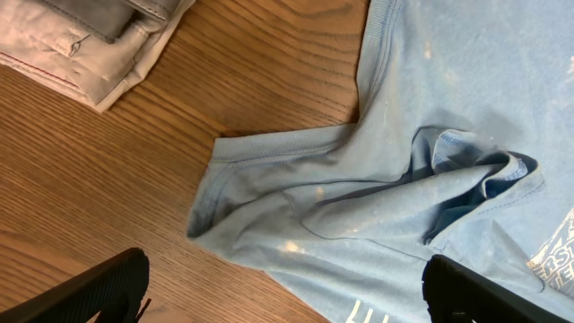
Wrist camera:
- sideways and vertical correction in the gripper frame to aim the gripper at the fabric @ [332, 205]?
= right 3.4 cm, then down 5.4 cm
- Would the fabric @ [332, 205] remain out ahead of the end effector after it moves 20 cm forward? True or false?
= false
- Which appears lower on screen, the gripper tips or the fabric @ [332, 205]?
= the gripper tips
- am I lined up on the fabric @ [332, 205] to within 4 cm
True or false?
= false
